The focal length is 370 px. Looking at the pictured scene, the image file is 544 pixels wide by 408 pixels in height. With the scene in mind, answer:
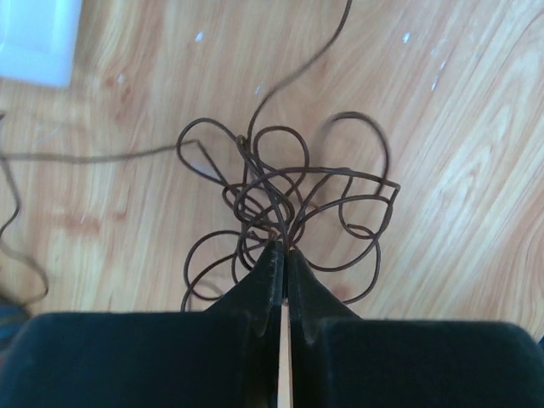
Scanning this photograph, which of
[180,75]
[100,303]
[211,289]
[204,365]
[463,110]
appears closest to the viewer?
[204,365]

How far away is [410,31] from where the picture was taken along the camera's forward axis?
17.0cm

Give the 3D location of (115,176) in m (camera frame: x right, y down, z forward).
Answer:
(-0.093, -0.017, 0.223)

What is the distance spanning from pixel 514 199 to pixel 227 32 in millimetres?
169

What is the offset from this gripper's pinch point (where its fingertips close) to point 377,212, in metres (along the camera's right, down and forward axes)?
(0.052, -0.016, 0.049)

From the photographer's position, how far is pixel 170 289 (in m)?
0.239

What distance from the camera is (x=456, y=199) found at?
188 mm

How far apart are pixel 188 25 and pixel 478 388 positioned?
0.660ft

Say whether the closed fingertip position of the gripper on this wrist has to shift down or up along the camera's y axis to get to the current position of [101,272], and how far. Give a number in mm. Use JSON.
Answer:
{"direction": "down", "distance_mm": 25}

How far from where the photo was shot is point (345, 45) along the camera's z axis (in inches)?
6.98

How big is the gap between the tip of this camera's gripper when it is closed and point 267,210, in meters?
0.062

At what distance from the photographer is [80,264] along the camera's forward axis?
247 mm

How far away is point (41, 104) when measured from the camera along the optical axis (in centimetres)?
21.8

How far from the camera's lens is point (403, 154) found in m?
0.186

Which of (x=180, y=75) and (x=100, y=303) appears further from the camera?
(x=100, y=303)

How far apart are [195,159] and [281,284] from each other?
12.6 centimetres

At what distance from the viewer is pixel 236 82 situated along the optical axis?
0.193 meters

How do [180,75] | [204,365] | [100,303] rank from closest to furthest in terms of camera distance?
1. [204,365]
2. [180,75]
3. [100,303]

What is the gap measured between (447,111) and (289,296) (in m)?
0.135

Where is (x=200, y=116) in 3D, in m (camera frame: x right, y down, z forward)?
(-0.039, -0.048, 0.202)

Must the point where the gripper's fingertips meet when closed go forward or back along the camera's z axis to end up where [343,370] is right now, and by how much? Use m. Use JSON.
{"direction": "back", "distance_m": 0.118}

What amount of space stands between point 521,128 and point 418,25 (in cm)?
7.0

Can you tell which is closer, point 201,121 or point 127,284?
point 201,121

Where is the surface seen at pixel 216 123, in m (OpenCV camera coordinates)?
(-0.030, -0.044, 0.201)

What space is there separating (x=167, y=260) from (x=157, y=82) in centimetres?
10.6

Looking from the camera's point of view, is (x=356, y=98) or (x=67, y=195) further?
(x=67, y=195)

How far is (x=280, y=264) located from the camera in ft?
0.387
